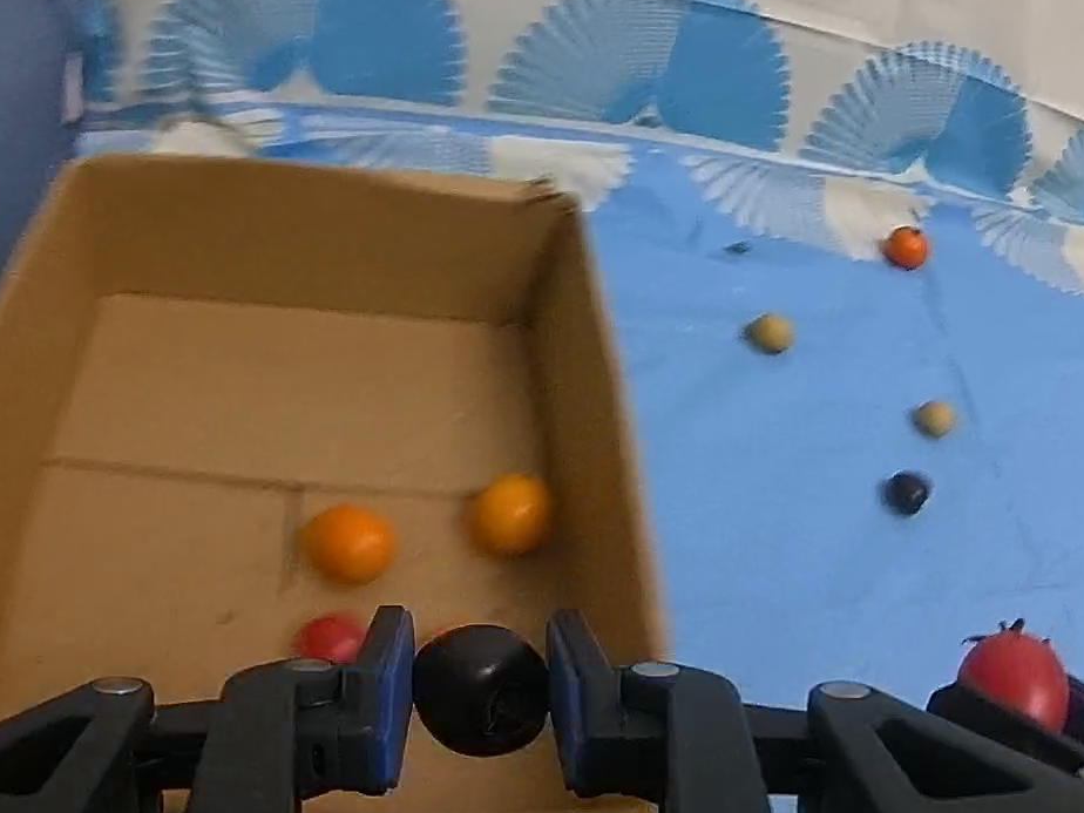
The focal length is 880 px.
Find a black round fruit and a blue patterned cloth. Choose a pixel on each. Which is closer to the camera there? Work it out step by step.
Black round fruit: at (481, 686), depth ≈ 12.7 cm
Blue patterned cloth: at (1036, 573), depth ≈ 48.7 cm
Comparison: 12.7 < 48.7
Closer to the camera: black round fruit
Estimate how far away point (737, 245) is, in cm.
66.0
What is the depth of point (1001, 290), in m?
0.687
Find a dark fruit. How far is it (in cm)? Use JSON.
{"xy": [907, 493], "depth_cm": 50.4}
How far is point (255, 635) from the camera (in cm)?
37.7
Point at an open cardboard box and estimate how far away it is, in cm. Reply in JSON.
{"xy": [227, 197], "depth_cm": 45.6}
